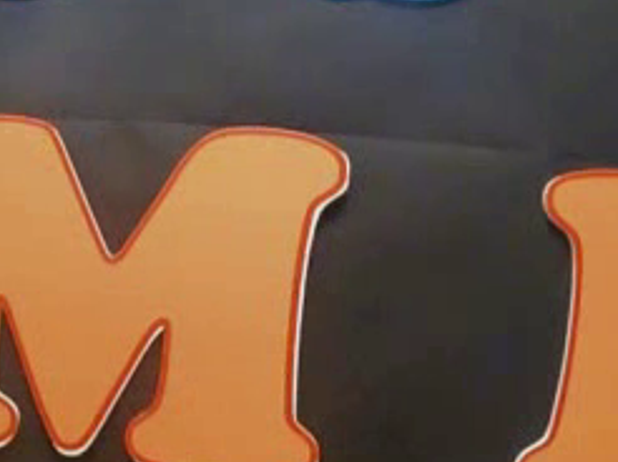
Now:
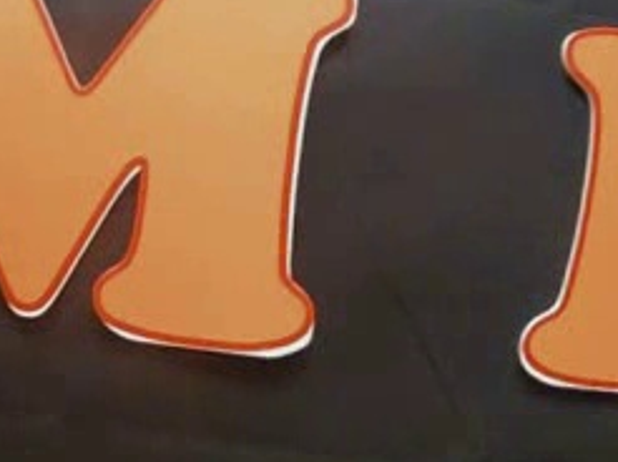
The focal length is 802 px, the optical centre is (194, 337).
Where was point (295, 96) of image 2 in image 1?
[296, 260]
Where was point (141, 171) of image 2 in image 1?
[164, 330]
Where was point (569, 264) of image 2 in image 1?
[557, 398]
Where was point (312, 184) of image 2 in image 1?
[315, 336]
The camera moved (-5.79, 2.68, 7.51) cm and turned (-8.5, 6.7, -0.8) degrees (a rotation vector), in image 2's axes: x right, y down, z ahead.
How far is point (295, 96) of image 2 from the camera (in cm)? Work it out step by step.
Match in image 1: (296, 260)
Lens distortion: too large to triangulate
Estimated depth ≈ 51.2 cm
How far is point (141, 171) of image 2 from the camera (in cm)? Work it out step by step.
Match in image 1: (164, 330)
Lens distortion: too large to triangulate
Estimated depth ≈ 52.4 cm
